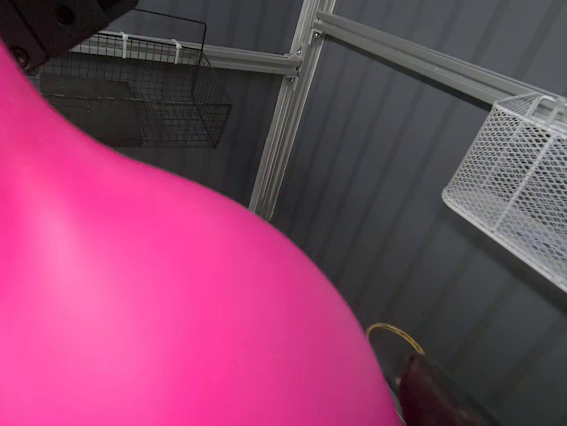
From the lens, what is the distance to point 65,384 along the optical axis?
0.153 ft

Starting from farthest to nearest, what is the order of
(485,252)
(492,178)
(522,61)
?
1. (485,252)
2. (522,61)
3. (492,178)

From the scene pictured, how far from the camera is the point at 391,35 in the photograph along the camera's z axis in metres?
0.574

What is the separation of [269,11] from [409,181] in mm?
387

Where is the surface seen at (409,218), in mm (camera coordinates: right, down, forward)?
(195, 3, 613)

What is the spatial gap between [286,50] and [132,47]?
1.053ft

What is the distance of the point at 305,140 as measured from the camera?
0.793 metres

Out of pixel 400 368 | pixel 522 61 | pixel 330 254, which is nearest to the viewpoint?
pixel 522 61

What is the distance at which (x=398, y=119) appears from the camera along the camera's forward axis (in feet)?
1.977

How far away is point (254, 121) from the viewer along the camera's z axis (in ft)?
2.558

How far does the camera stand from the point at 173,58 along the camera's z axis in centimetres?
57.6

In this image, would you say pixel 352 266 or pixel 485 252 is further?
pixel 352 266

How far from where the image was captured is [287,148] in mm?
837

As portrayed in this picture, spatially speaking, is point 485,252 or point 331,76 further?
point 331,76

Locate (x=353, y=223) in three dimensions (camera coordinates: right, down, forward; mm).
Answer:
(126, 15, 708)

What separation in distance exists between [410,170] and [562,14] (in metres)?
0.250

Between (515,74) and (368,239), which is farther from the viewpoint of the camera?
(368,239)

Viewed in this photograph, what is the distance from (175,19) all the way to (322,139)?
1.189 feet

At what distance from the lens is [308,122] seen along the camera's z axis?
77.9 centimetres

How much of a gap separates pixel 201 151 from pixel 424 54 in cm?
44.9

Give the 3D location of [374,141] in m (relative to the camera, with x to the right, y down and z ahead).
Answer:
(0.154, -0.121, 0.647)

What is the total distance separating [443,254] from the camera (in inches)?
22.62

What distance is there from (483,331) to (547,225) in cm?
23.5
